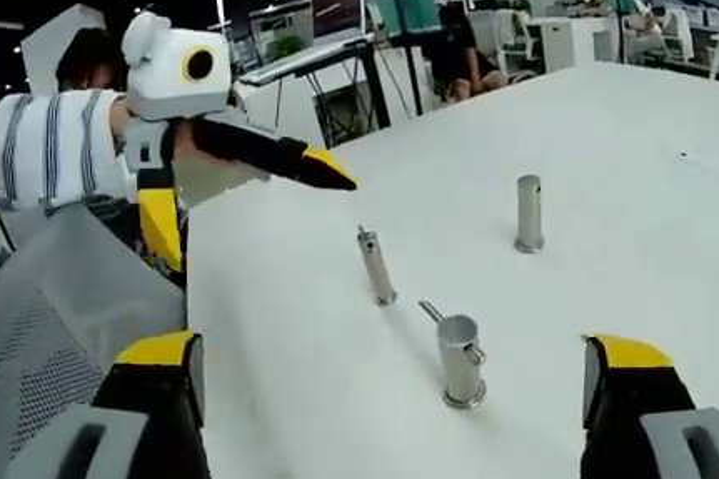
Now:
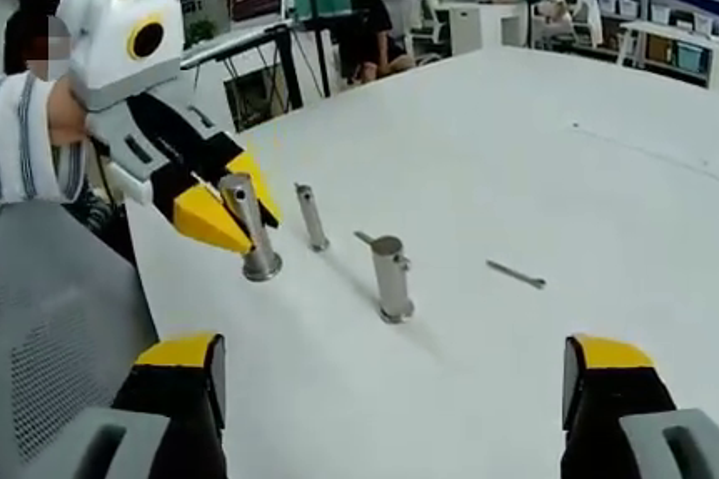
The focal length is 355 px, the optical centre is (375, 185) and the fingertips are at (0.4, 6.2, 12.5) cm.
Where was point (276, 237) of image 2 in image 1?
[337, 282]
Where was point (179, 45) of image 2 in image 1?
[227, 71]
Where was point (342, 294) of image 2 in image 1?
[405, 362]
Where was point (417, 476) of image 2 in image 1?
out of view
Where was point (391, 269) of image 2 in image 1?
[460, 356]
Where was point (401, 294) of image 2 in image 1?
[470, 379]
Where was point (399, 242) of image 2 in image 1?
[472, 324]
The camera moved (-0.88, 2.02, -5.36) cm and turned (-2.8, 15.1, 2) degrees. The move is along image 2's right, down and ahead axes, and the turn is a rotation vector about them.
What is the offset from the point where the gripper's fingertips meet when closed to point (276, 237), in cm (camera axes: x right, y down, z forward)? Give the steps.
Same point in image 1: (337, 282)
Lens distortion: small
With the camera's turn undone = (337, 282) rotated by (2.8, -15.1, -2) degrees = (242, 272)
Disparity in y = 272 - 237 = 35 px
Pixels from centre = 272 - 185 = 87 px
Depth = (focal length × move down - pixels from centre × move ahead) / disparity = (355 × 2.02 - 87 × (-5.36)) / 35 = (717.1 - (-466.32)) / 35 = 1183.42 / 35 = 33.8 cm
Right of the camera ≈ -9.7 cm
Down from the camera ≈ 5.1 cm
Offset = (right, down, depth) - fingertips = (-9.7, 5.1, 33.8) - (0.4, 6.2, 12.5) = (-10.1, -1.1, 21.3) cm
Between the fingers? no
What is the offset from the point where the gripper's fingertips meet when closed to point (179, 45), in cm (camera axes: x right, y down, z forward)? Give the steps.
Same point in image 1: (227, 71)
Lens distortion: too large to triangulate
Depth ≈ 19.3 cm
Right of the camera ≈ -12.8 cm
Down from the camera ≈ -9.2 cm
Offset = (right, down, depth) - fingertips = (-12.8, -9.2, 19.3) - (0.4, 6.2, 12.5) = (-13.2, -15.4, 6.8) cm
Between the fingers? no
